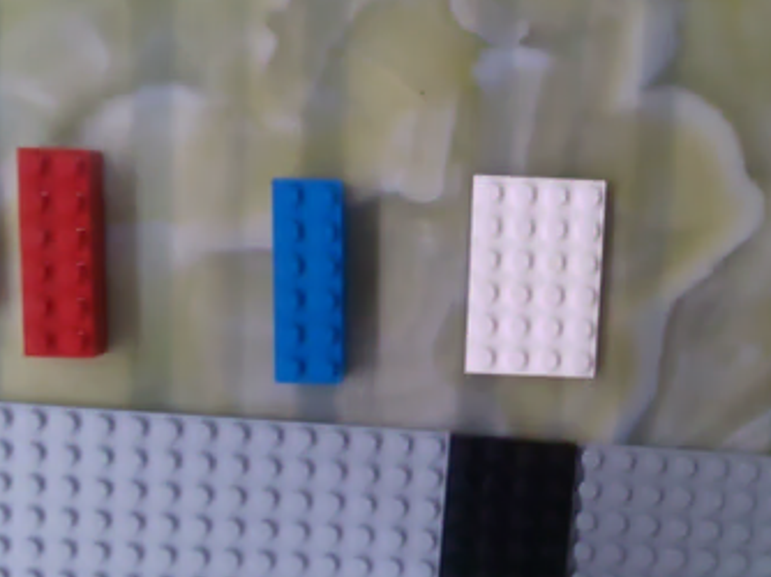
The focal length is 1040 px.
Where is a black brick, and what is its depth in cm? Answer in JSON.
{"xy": [511, 531], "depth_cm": 26.3}
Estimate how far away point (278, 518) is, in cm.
26.1
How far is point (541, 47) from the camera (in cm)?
24.9
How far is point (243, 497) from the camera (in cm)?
25.9
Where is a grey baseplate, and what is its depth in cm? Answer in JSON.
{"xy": [75, 568], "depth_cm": 26.0}
